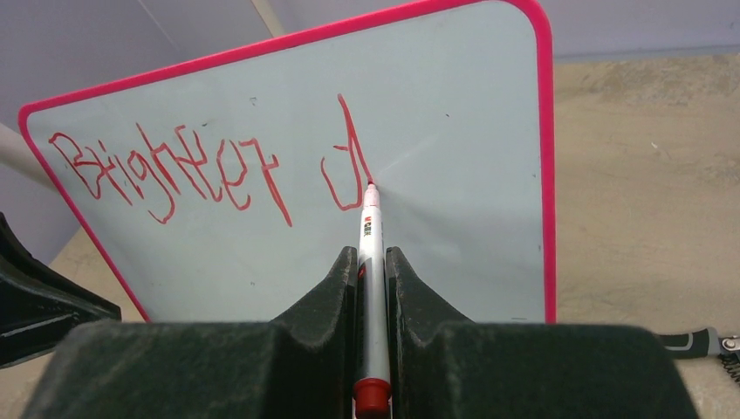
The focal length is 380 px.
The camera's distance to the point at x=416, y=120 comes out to 7.1 inches.
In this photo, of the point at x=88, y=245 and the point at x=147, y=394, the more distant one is the point at x=88, y=245.
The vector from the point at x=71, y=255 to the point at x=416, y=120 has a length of 26.7 inches.
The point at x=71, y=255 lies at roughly 23.9 inches from the camera.
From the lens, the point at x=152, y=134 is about 9.3 inches away.
